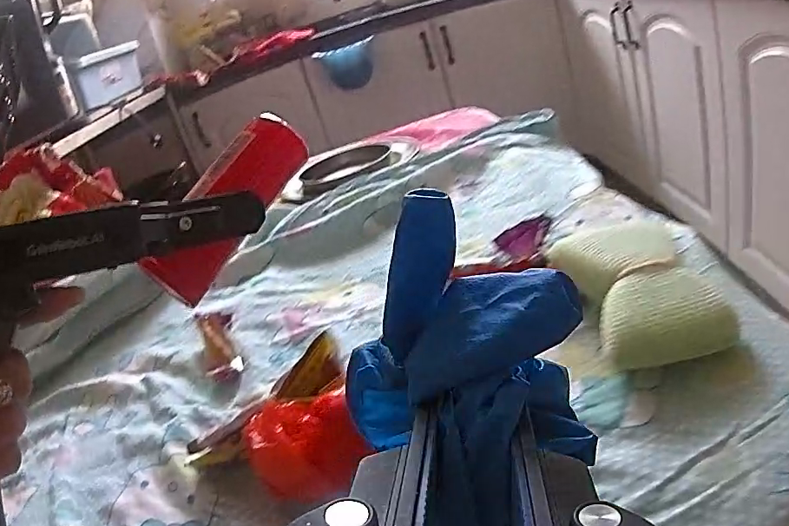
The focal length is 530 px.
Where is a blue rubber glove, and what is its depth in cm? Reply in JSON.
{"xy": [458, 345], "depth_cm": 11.6}
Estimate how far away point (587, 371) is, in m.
0.303
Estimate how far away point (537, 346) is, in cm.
11.8
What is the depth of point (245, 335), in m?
0.408
